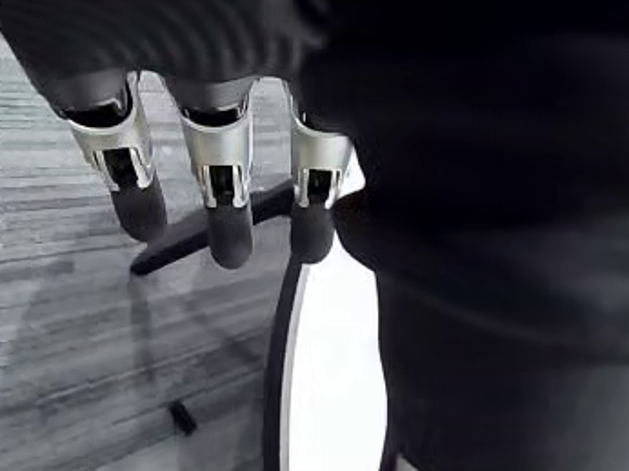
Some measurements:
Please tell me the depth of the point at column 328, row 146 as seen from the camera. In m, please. 0.145 metres
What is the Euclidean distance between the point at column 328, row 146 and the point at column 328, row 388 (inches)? 8.9 inches
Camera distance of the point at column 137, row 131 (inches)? 6.1 inches
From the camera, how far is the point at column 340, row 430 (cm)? 32.6 centimetres
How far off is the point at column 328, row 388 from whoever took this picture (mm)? 338 millimetres
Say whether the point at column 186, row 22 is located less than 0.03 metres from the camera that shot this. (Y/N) N
